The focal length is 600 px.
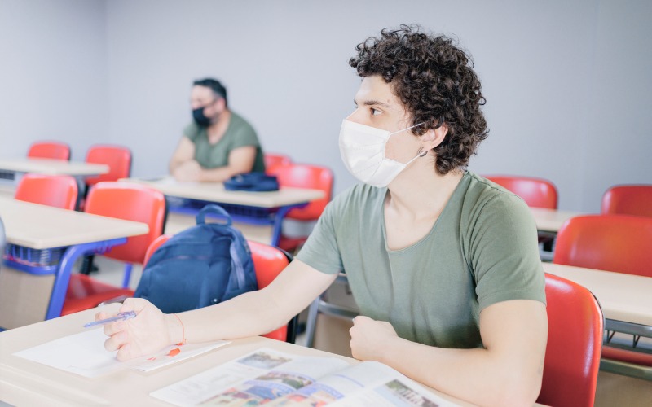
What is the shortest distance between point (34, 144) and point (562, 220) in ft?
16.0

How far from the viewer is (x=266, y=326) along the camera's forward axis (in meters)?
1.31

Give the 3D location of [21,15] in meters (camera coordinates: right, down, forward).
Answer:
(-2.86, -1.77, 5.67)

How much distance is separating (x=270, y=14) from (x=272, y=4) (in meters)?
0.09

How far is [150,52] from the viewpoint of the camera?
6.35m

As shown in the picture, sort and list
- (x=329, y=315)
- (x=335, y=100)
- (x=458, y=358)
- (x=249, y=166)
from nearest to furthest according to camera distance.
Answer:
(x=458, y=358) < (x=329, y=315) < (x=249, y=166) < (x=335, y=100)

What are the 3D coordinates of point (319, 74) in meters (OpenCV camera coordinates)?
(-0.06, -1.14, 5.31)

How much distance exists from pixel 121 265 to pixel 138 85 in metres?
2.58

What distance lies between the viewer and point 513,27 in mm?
4367

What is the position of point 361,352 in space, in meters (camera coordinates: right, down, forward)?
(0.07, 0.28, 1.14)

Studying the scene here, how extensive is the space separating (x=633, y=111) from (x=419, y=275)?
343 cm

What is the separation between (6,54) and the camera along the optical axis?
560 cm

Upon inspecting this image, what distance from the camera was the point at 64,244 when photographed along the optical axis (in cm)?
206

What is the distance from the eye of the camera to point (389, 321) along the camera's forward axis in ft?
4.34

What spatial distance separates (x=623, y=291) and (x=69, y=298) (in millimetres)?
1864

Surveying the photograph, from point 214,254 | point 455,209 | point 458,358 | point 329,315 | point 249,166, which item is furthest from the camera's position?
point 249,166

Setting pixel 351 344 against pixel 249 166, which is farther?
pixel 249 166

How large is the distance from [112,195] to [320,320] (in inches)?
47.1

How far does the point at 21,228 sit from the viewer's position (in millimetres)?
2168

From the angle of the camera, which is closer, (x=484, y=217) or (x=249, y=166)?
(x=484, y=217)

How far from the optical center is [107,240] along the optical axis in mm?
2199

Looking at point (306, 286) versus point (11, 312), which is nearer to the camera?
point (306, 286)

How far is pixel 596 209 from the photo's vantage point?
419 cm
